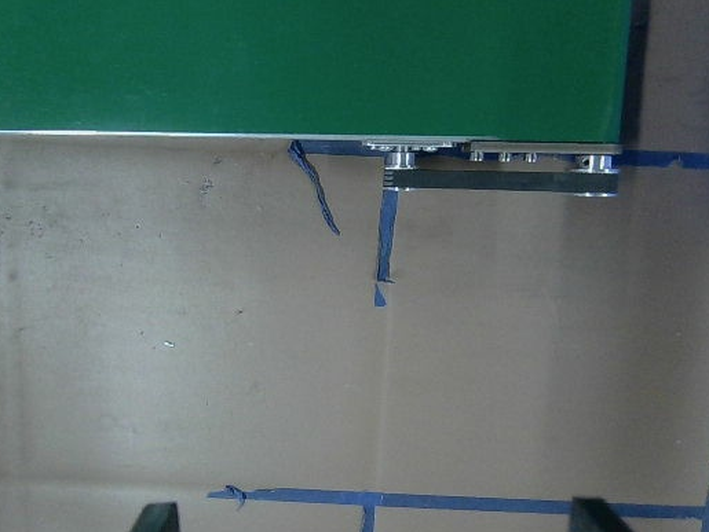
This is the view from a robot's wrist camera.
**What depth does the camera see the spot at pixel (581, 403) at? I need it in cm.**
44.0 cm

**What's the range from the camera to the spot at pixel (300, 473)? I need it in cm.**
44.3 cm

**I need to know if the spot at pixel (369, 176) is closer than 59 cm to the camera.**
yep

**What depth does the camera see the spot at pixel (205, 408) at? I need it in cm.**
43.4 cm

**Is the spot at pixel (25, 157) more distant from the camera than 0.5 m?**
nope

